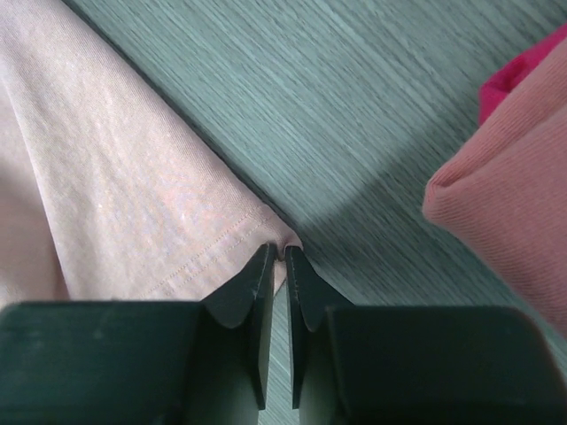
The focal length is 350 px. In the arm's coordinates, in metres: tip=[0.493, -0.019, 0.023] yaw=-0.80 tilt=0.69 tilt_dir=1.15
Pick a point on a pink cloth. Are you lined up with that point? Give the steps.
Pink cloth: at (493, 92)
Where the gripper would land, going straight down: (279, 253)
Offset right in the picture ≈ 0.068 m
Offset up in the picture ≈ 0.063 m
Picture right, in the arm's axes = (cos(yaw), sin(yaw)) = (cos(-0.80), sin(-0.80)) = (0.697, -0.717)
Picture up, in the arm's axes = (-sin(yaw), cos(yaw)) = (0.717, 0.697)
Move = offset right × picture right + offset up × picture up = 0.068 × (0.697, -0.717) + 0.063 × (0.717, 0.697) = (0.093, -0.005) m
Target = tip + move = (0.493, -0.019) + (0.093, -0.005) = (0.586, -0.024) m
Length of the move = √(0.093² + (-0.005)²) = 0.093 m
Lined up (within 0.02 m)? 0.093 ≥ 0.02, so no
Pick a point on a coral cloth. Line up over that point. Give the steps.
Coral cloth: at (120, 208)
Where the gripper would land, going straight down: (279, 253)
Offset right in the picture ≈ -0.082 m
Offset up in the picture ≈ 0.014 m
Picture right, in the arm's axes = (cos(yaw), sin(yaw)) = (cos(-0.80), sin(-0.80)) = (0.697, -0.717)
Picture up, in the arm's axes = (-sin(yaw), cos(yaw)) = (0.717, 0.697)
Move = offset right × picture right + offset up × picture up = -0.082 × (0.697, -0.717) + 0.014 × (0.717, 0.697) = (-0.047, 0.069) m
Target = tip + move = (0.493, -0.019) + (-0.047, 0.069) = (0.446, 0.050) m
Length of the move = √((-0.047)² + 0.069²) = 0.083 m
Lined up to begin with (within 0.02 m)? 0.083 ≥ 0.02, so no
